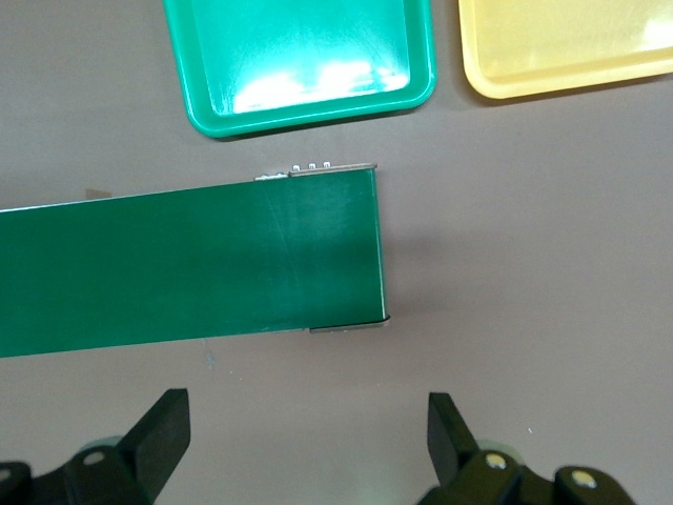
**Question:** Depth of the surface at [322, 354] from the viewer?
**Answer:** Estimated at 19.4 inches.

**Question:** I want to know how far the surface at [270, 72] is from the camera.
**Answer:** Roughly 16.6 inches from the viewpoint.

**Question:** Camera distance of the surface at [178, 254]?
**Answer:** Around 15.3 inches.

**Question:** Depth reading at the surface at [650, 439]?
**Answer:** The depth is 20.2 inches.

**Question:** If you stretched a string from the surface at [617, 348] straight to the surface at [322, 354], how long would it be?
**Answer:** The distance is about 14.0 inches.

**Question:** Estimate the distance between the camera and the surface at [617, 348].
**Answer:** Looks like 19.1 inches.

**Question:** What distance separates the surface at [468, 234] from the camera?
**Answer:** It's 18.0 inches away.

